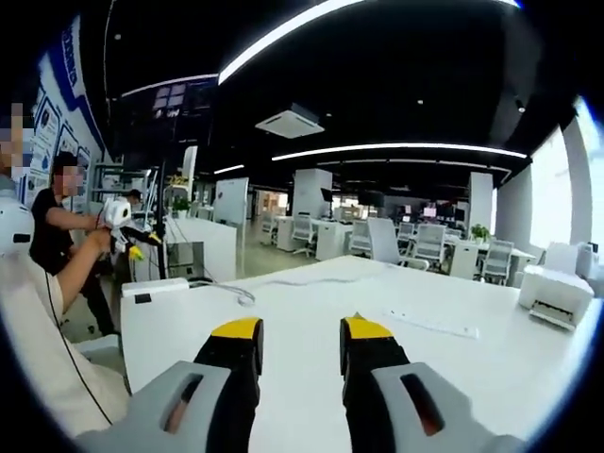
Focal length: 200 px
Is the spot at pixel (296, 135) located more distant from the camera compared to the spot at pixel (300, 308)? True or false?
True
At what distance from the camera does the spot at pixel (351, 254) appear in centimetres?
423.2
Give me the depth of the spot at pixel (412, 308). (in centimetres)
50.3
What's the z-distance of the spot at pixel (320, 271) from the camera in centimetres?
84.4
Tell me how far into the scene the spot at pixel (151, 283) sits, measured from the camera. (in centimetres)
46.1
How far is the spot at pixel (367, 302) from where the picture was taken in centimetres?
55.7
